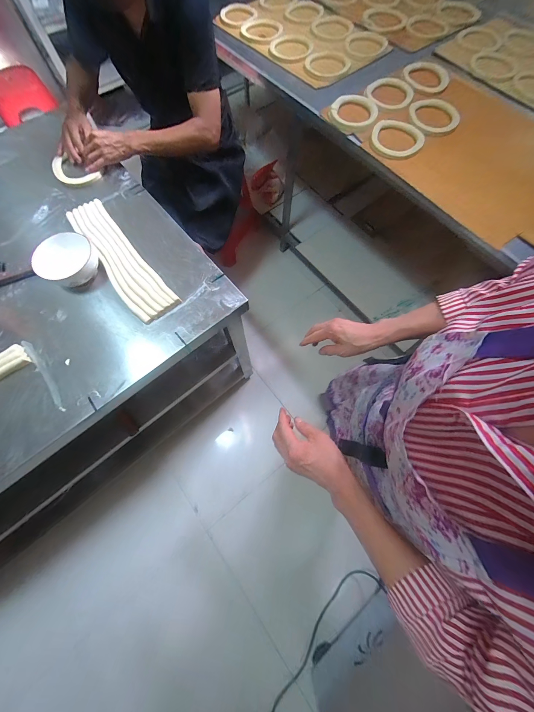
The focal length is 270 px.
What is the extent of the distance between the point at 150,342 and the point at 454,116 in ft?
3.96

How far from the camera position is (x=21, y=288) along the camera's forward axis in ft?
2.19

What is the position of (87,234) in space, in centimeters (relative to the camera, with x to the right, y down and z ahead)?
(-49.4, -33.8, 71.0)

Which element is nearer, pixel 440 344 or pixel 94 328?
pixel 440 344

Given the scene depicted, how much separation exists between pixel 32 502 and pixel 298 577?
109.9 cm

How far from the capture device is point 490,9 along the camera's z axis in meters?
1.14

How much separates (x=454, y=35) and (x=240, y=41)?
905 mm

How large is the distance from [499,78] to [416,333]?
4.231 ft

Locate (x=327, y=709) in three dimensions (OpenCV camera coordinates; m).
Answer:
(0.181, 1.041, 0.851)

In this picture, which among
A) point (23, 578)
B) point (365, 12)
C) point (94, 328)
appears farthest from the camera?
point (23, 578)

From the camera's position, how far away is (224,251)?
1.59 meters

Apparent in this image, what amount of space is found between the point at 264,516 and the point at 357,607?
48.4 centimetres

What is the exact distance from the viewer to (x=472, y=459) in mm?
228

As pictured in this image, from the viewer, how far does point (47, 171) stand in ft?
2.72

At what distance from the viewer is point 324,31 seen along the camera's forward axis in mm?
1048

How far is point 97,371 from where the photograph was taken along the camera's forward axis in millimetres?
619

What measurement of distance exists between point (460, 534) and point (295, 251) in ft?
5.27

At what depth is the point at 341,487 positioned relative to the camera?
1.239 ft

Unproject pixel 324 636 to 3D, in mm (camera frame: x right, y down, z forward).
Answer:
(217, 1043, 1059)

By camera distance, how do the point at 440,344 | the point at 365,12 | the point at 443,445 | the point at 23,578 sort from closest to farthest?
the point at 443,445
the point at 440,344
the point at 365,12
the point at 23,578

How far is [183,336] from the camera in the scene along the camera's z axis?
629 millimetres

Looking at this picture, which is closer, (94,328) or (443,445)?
(443,445)

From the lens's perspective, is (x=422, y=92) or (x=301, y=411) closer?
(x=422, y=92)
